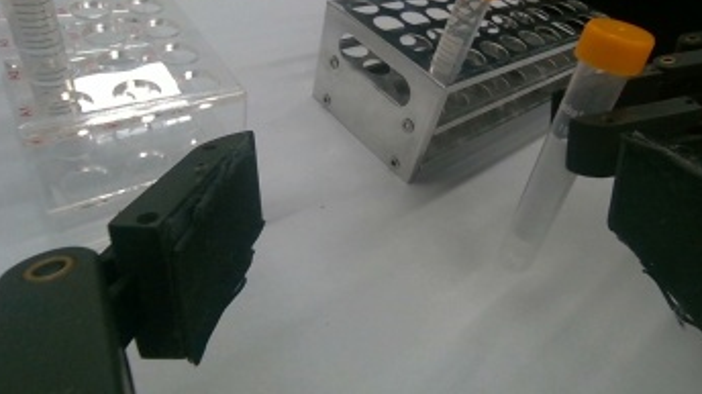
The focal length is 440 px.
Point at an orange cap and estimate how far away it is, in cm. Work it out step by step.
Location: (613, 47)
Edges: (582, 36), (648, 58)
Size in the image = √((648 - 582)² + (58 - 36)²) = 70 px
Physical size ≈ 2.0 cm
Distance from the camera = focal length · physical size / size in the image = 440 · 2.0 / 70 = 12.6 cm
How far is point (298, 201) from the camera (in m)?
0.245
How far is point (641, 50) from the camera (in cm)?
13.3
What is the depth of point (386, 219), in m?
0.250
